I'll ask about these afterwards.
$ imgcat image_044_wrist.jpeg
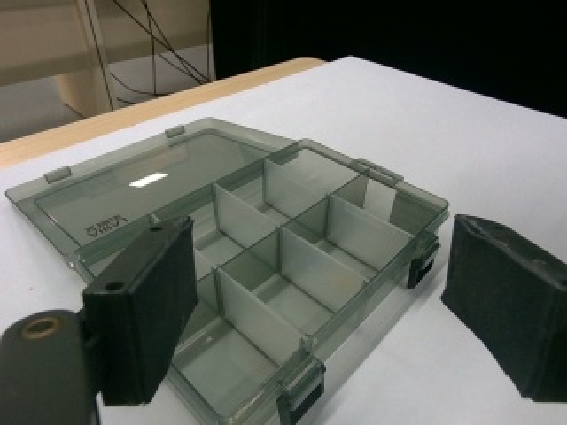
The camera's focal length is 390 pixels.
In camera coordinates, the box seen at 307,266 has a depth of 0.23 meters.
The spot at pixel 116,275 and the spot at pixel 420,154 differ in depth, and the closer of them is the spot at pixel 116,275.
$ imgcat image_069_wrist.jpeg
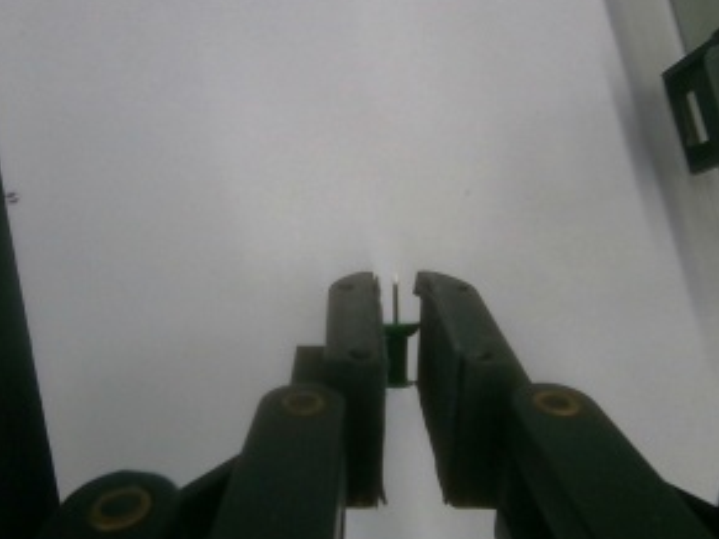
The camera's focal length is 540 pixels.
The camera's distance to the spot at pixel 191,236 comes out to 0.13 meters.
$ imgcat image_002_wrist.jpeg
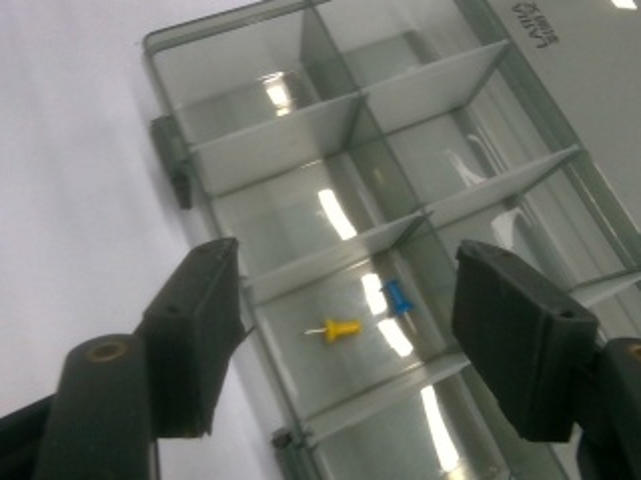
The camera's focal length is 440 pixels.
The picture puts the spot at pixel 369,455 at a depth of 0.16 meters.
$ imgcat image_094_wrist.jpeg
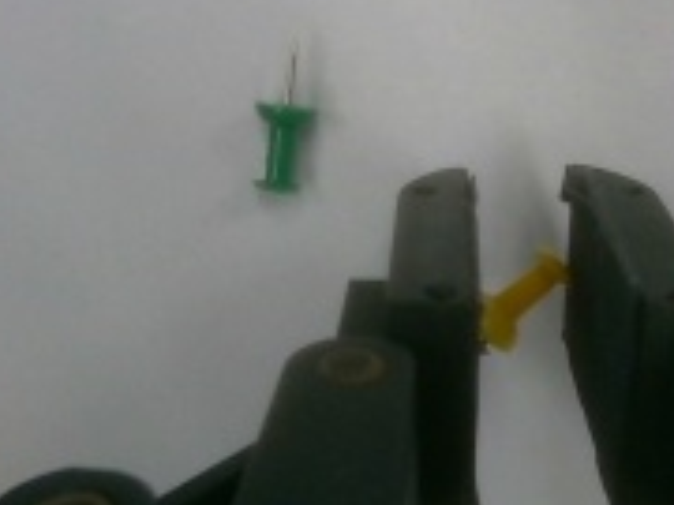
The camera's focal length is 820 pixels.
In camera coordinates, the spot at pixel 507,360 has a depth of 0.13 meters.
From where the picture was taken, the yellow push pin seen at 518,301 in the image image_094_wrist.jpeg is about 0.12 meters away.
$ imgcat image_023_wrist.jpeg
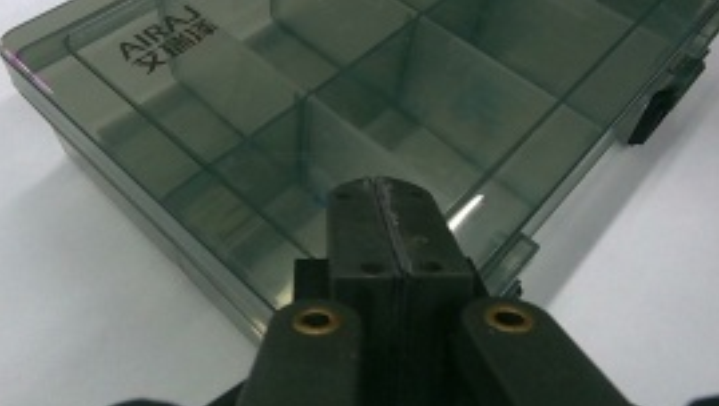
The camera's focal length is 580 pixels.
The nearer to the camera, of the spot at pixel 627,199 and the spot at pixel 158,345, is the spot at pixel 158,345.
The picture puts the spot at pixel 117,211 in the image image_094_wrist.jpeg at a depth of 0.13 meters.
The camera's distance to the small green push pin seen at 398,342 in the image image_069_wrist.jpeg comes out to 0.11 meters.
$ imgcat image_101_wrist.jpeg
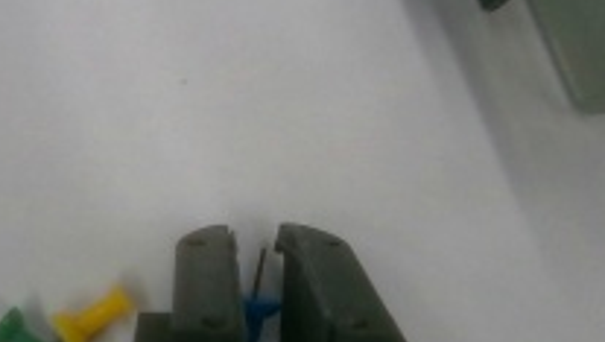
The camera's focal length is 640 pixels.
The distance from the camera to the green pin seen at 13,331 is 0.11 meters.
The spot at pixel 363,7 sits 0.13 meters from the camera.
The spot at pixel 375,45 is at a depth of 0.13 meters.
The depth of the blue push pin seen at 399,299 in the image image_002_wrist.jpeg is 0.17 meters.
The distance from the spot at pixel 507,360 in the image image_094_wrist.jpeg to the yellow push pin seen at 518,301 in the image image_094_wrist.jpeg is 0.01 meters.
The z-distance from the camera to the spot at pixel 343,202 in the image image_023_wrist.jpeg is 0.11 meters.
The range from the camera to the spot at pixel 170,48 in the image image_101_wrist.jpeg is 0.12 meters.
